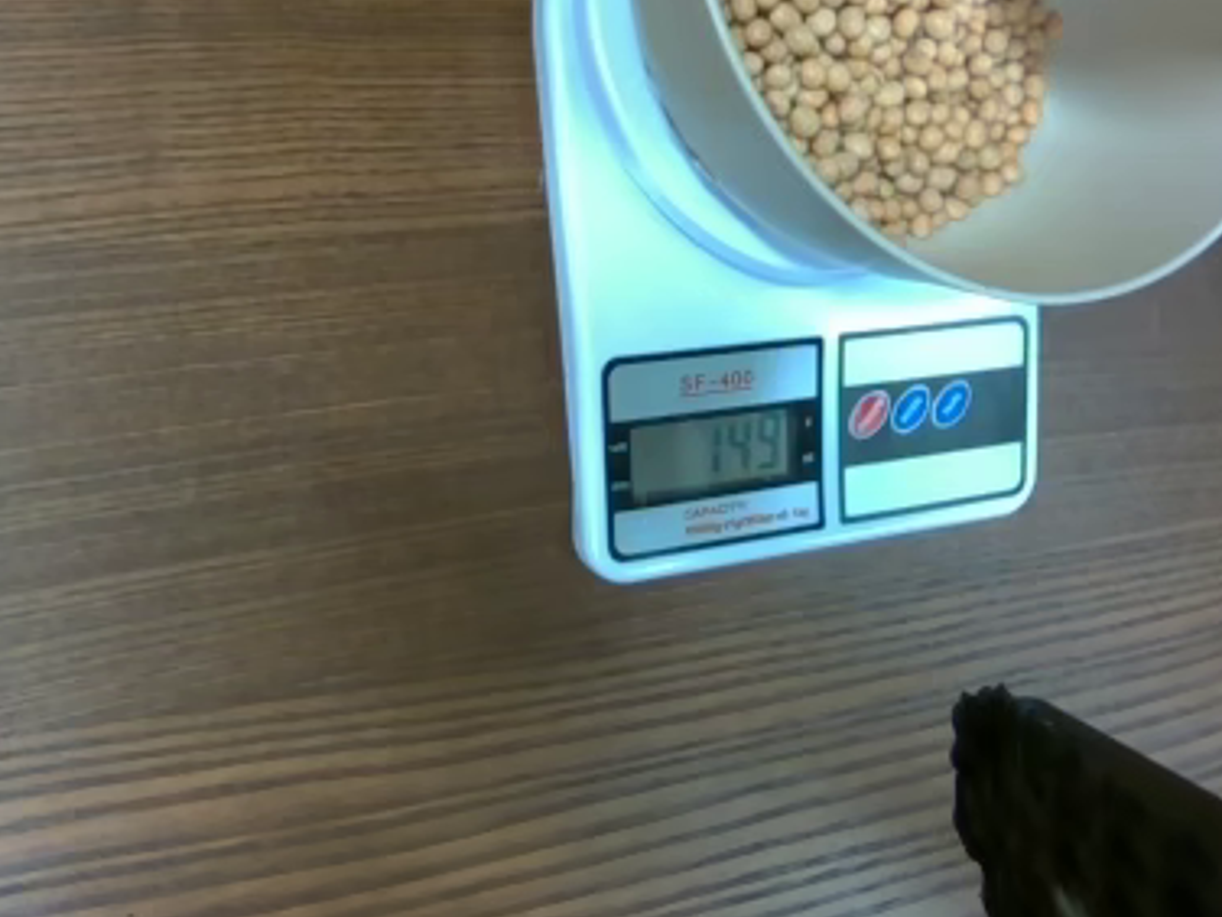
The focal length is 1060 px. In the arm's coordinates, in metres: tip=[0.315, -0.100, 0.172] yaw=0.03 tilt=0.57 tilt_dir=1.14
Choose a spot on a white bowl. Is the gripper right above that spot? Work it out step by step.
White bowl: at (1181, 66)
Going straight down, the gripper lands at: (292, 527)
Offset right in the picture ≈ 0.211 m
Offset up in the picture ≈ 0.120 m
Picture right, in the arm's axes = (cos(yaw), sin(yaw)) = (cos(0.03), sin(0.03)) = (1.000, 0.030)
Picture up, in the arm's axes = (-sin(yaw), cos(yaw)) = (-0.030, 1.000)
Move = offset right · picture right + offset up · picture up = 0.211 · (1.000, 0.030) + 0.120 · (-0.030, 1.000) = (0.207, 0.126) m
New position = tip + move = (0.315, -0.100) + (0.207, 0.126) = (0.522, 0.026) m
Distance to move = √(0.207² + 0.126²) = 0.242 m
Lined up (within 0.02 m)? 0.242 ≥ 0.02, so no
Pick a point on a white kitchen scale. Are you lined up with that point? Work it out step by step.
White kitchen scale: at (797, 391)
Going straight down, the gripper lands at: (292, 527)
Offset right in the picture ≈ 0.135 m
Offset up in the picture ≈ 0.037 m
Picture right, in the arm's axes = (cos(yaw), sin(yaw)) = (cos(0.03), sin(0.03)) = (1.000, 0.030)
Picture up, in the arm's axes = (-sin(yaw), cos(yaw)) = (-0.030, 1.000)
Move = offset right · picture right + offset up · picture up = 0.135 · (1.000, 0.030) + 0.037 · (-0.030, 1.000) = (0.134, 0.041) m
New position = tip + move = (0.315, -0.100) + (0.134, 0.041) = (0.449, -0.059) m
Distance to move = √(0.134² + 0.041²) = 0.140 m
Lined up (within 0.02 m)? 0.140 ≥ 0.02, so no
